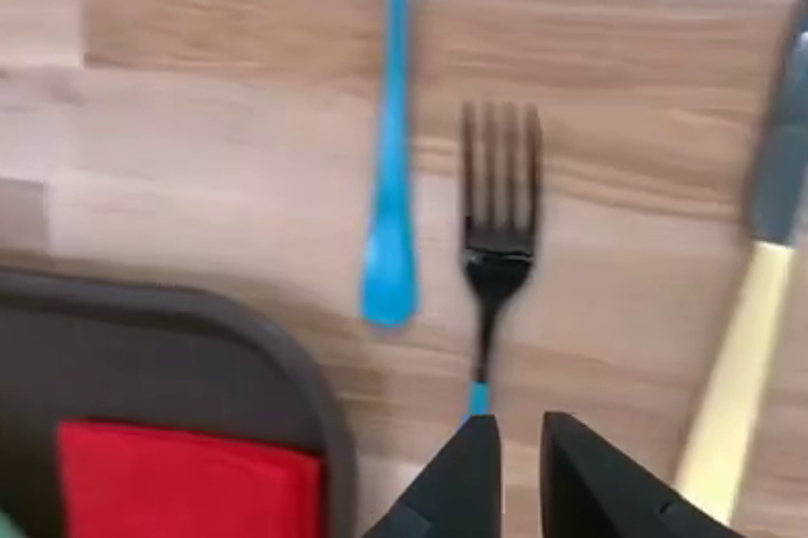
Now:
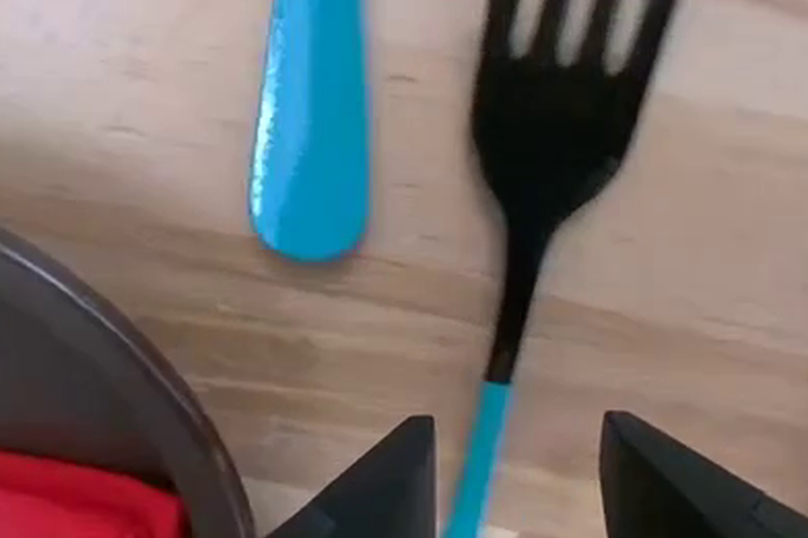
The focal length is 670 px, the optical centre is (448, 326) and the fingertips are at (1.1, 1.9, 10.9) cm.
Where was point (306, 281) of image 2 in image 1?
[387, 339]
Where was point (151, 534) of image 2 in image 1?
[305, 479]
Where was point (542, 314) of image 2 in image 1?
[500, 349]
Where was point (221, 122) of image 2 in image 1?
[345, 263]
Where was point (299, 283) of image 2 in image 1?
[384, 340]
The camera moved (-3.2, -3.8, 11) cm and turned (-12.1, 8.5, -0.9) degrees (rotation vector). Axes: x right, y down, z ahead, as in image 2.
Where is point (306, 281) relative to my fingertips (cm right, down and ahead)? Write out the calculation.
Same point in image 1: (387, 339)
Lens distortion: small
Corrected for the turn = (387, 339) rotated by (12.1, -8.5, 0.9) degrees = (283, 192)
Parallax in y = 192 - 281 = -89 px
Pixels from centre = 192 - 326 = -134 px
Depth = (focal length · move down - pixels from centre · move ahead) / parallax = (670 · (-3.8) - (-134) · 11) / (-89) = (-2546 - (-1474)) / (-89) = -1072 / (-89) = 12.0 cm
Right of the camera = (x - centre x) · depth / focal length = (306 - 448) · 12.0 / 670 = -2.5 cm
Down from the camera = (y - centre y) · depth / focal length = (281 - 326) · 12.0 / 670 = -0.8 cm
Offset = (right, down, depth) - fingertips = (-2.5, -0.8, 12.0) - (1.1, 1.9, 10.9) = (-3.6, -2.7, 1.1) cm
Between the fingers? no
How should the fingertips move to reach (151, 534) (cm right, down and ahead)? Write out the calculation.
Same point in image 1: (305, 479)
Lens distortion: small
Corrected for the turn = (305, 479) rotated by (12.1, -8.5, 0.9) degrees = (200, 335)
Parallax in y = 335 - 534 = -199 px
Pixels from centre = 335 - 326 = 9 px
Depth = (focal length · move down - pixels from centre · move ahead) / parallax = (670 · (-3.8) - 9 · 11) / (-199) = (-2546 - 99) / (-199) = -2645 / (-199) = 13.3 cm
Right of the camera = (x - centre x) · depth / focal length = (151 - 448) · 13.3 / 670 = -5.9 cm
Down from the camera = (y - centre y) · depth / focal length = (534 - 326) · 13.3 / 670 = 4.1 cm
Offset = (right, down, depth) - fingertips = (-5.9, 4.1, 13.3) - (1.1, 1.9, 10.9) = (-7.0, 2.2, 2.4) cm
Between the fingers? no
